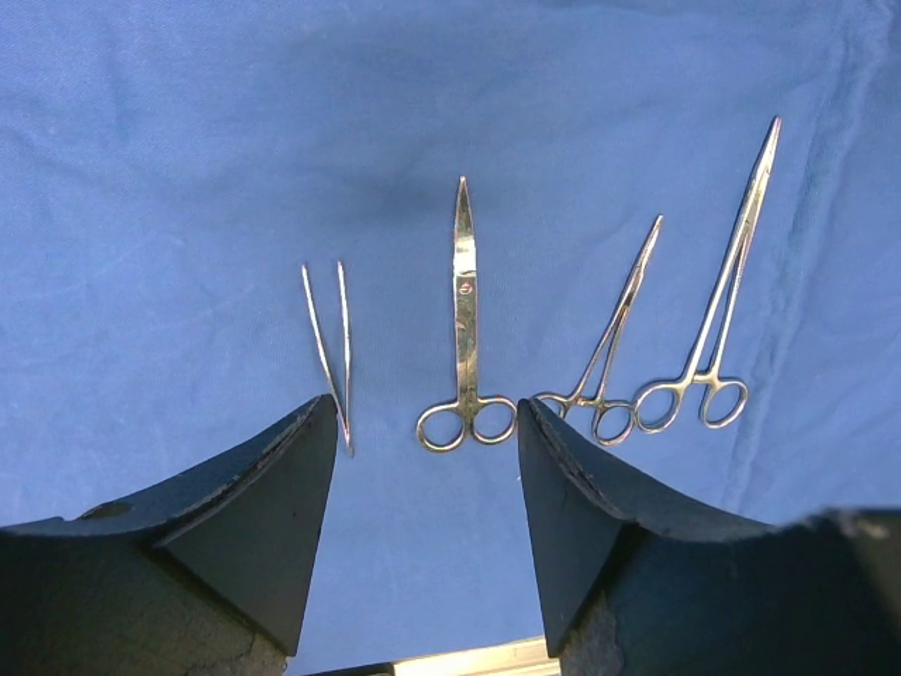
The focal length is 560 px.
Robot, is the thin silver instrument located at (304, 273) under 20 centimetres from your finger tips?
Yep.
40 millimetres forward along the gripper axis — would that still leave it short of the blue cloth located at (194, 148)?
Yep.
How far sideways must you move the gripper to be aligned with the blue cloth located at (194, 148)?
Left by 9.1 centimetres.
